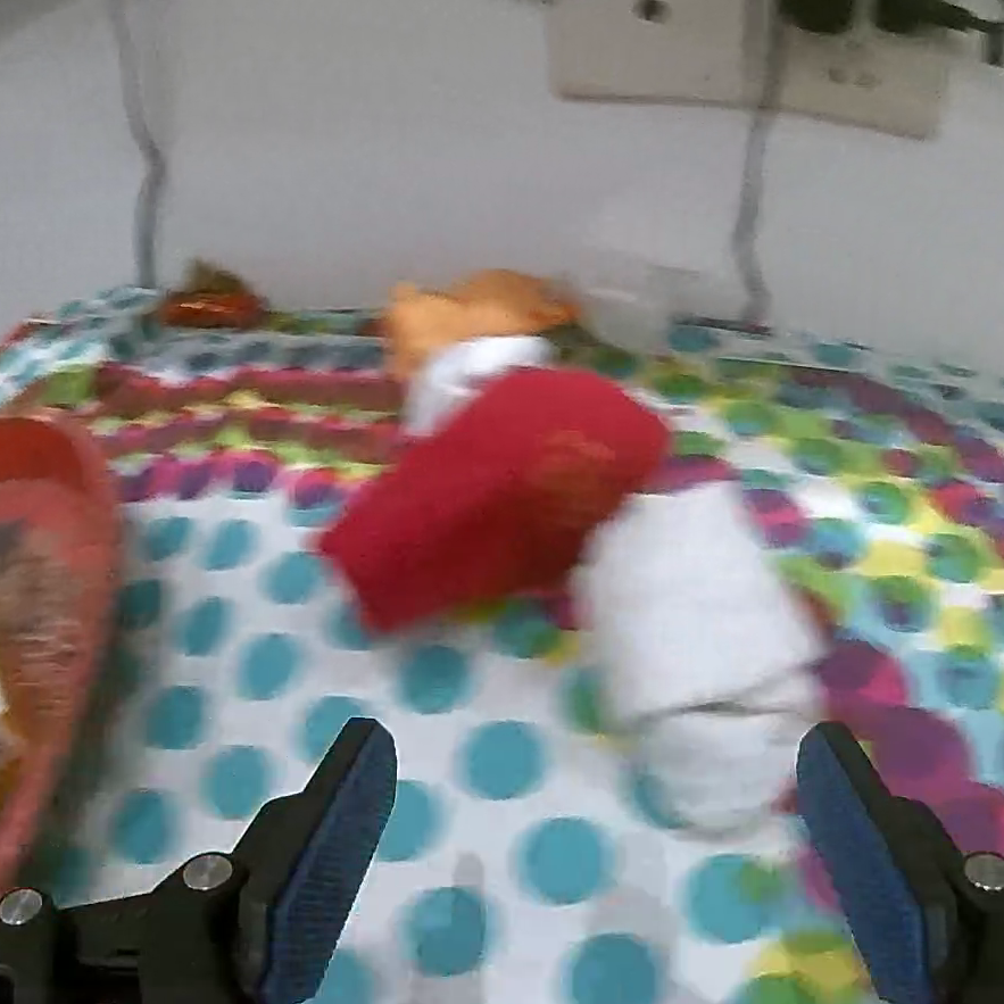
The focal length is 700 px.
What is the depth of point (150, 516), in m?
0.253
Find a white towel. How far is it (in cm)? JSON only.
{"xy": [700, 647], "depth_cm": 15.4}
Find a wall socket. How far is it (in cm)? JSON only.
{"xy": [682, 25], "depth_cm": 23.1}
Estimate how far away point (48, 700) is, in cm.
18.9
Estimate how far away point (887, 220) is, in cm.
27.9
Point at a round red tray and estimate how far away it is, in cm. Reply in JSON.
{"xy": [38, 472], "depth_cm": 26.5}
